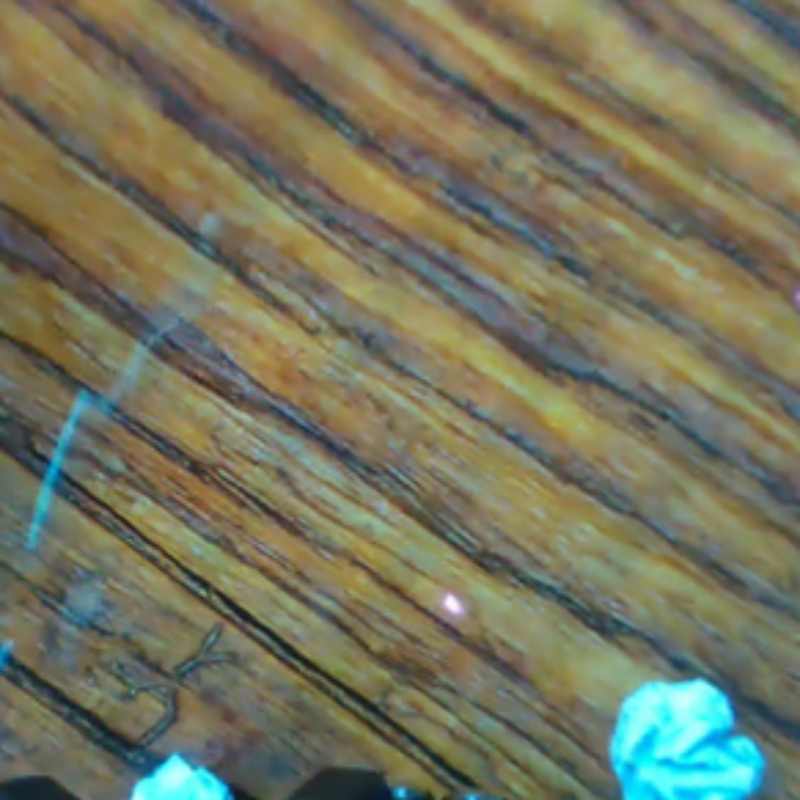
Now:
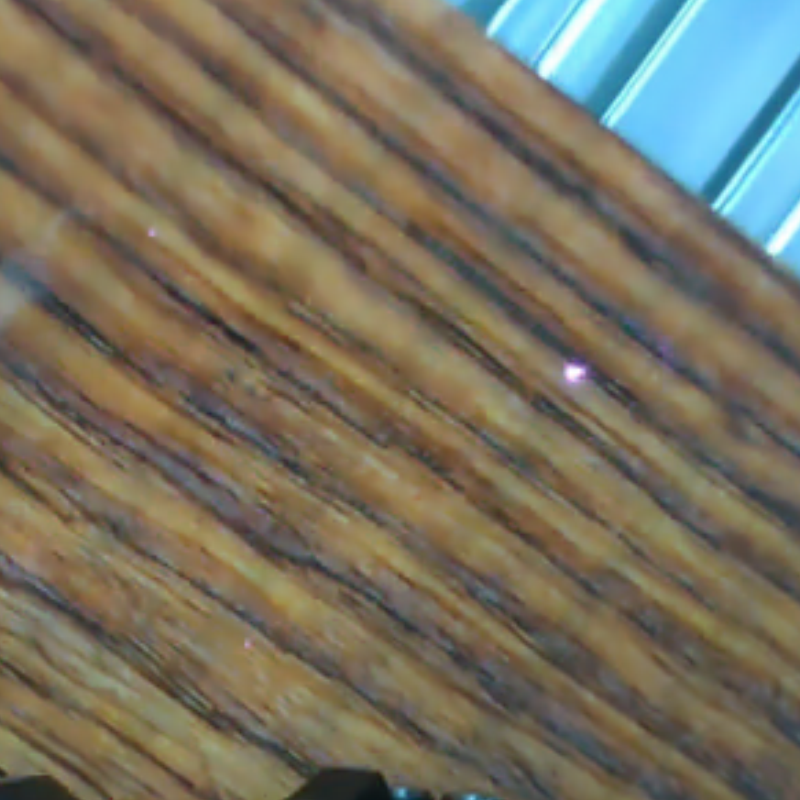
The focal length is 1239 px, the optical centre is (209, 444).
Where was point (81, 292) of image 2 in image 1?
[326, 72]
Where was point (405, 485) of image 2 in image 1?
[705, 282]
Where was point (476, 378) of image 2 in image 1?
[789, 152]
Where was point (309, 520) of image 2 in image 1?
[590, 328]
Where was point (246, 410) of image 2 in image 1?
[515, 201]
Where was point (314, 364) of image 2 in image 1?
[595, 143]
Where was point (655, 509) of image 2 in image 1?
out of view
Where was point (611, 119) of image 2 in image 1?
out of view
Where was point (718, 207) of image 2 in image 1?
out of view
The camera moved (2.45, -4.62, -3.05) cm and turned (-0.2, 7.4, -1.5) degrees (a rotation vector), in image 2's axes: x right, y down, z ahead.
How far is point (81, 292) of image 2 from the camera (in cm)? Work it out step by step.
Match in image 1: (326, 72)
Lens distortion: small
Without the rotation = (326, 72) rotated by (0.2, -7.4, 1.5) degrees = (175, 70)
Parallax in y = 70 - 292 = -222 px
Pixels from centre = 70 - 444 = -374 px
Depth = (focal length * move down - pixels from centre * move ahead) / parallax = (1239 * (-4.62) - (-374) * (-3.05)) / (-222) = (-5724.18 - 1140.7) / (-222) = -6864.88 / (-222) = 30.9 cm
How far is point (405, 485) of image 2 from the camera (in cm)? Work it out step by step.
Match in image 1: (705, 282)
Lens distortion: small
Without the rotation = (705, 282) rotated by (0.2, -7.4, 1.5) degrees = (532, 295)
Parallax in y = 295 - 485 = -190 px
Pixels from centre = 295 - 444 = -149 px
Depth = (focal length * move down - pixels from centre * move ahead) / parallax = (1239 * (-4.62) - (-149) * (-3.05)) / (-190) = (-5724.18 - 454.45) / (-190) = -6178.63 / (-190) = 32.5 cm
